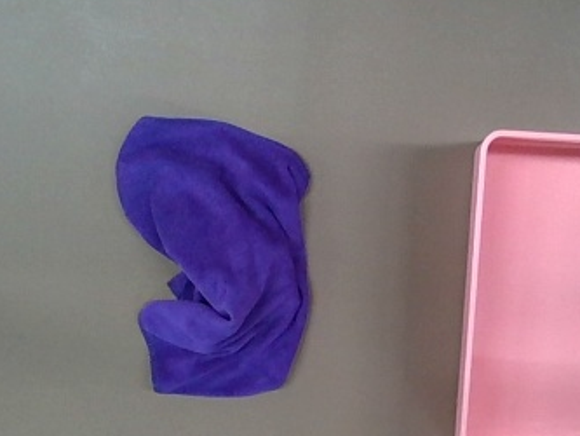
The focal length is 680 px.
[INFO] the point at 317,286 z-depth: 59.9 cm
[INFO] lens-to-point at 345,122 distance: 57.5 cm
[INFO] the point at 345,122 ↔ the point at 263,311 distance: 17.4 cm
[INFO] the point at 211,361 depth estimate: 61.0 cm
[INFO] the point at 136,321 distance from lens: 62.8 cm
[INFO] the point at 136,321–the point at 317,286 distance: 16.8 cm
